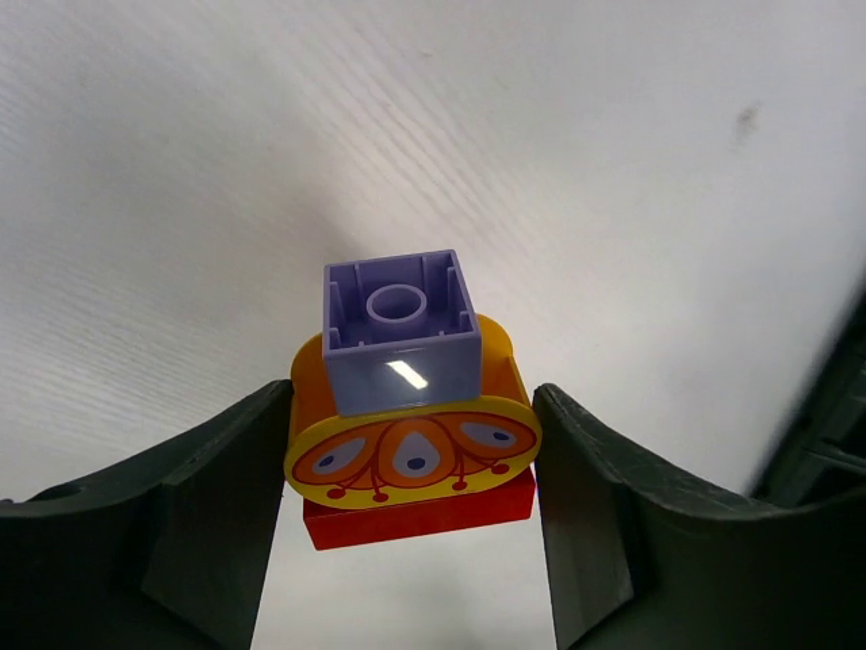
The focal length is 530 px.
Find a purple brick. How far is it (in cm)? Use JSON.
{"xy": [401, 335], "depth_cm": 10.9}
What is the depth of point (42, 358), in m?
0.182
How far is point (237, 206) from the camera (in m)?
0.177
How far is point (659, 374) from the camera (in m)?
0.355
